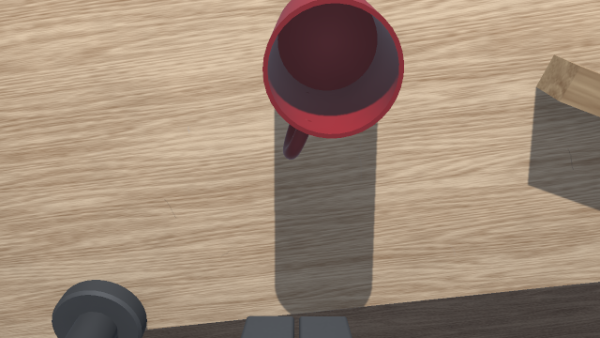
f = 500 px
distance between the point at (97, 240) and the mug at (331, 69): 276 mm
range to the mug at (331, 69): 410 mm
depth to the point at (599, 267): 486 mm
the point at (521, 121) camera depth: 429 mm
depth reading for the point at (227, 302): 511 mm
